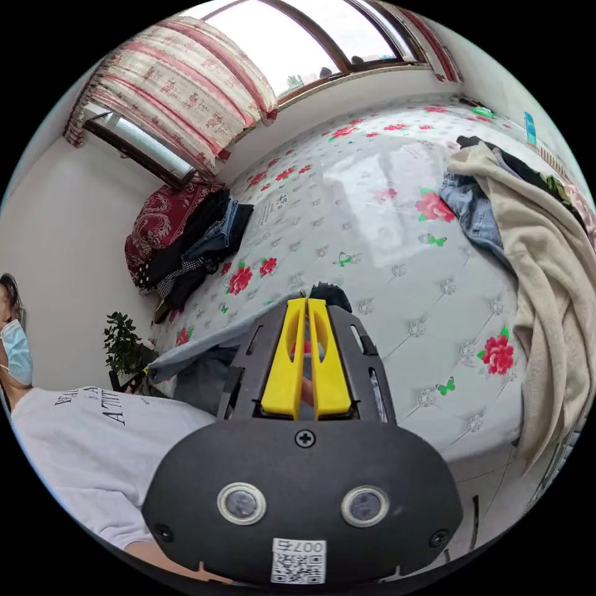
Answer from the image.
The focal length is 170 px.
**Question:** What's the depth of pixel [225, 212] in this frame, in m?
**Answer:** 0.664 m

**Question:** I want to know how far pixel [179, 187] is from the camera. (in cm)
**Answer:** 104.4 cm

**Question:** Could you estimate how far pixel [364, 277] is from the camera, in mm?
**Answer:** 373 mm

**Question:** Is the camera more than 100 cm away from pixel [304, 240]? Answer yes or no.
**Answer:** No

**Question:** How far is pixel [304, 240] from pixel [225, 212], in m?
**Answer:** 0.423 m

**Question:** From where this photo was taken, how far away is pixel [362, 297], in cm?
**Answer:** 35.9 cm

